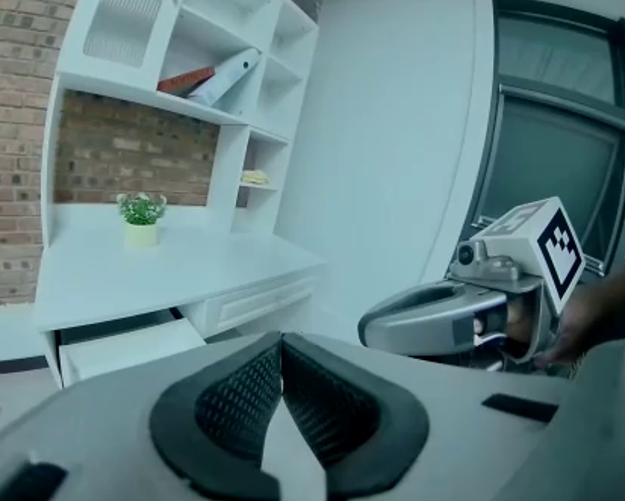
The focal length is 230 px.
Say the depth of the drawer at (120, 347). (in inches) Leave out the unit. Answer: 17.5
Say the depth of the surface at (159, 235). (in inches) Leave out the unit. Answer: 30.3
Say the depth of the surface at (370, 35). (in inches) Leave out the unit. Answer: 40.1
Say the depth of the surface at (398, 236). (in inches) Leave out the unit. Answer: 45.6
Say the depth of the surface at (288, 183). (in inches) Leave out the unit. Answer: 57.1
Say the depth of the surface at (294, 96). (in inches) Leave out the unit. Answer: 39.7
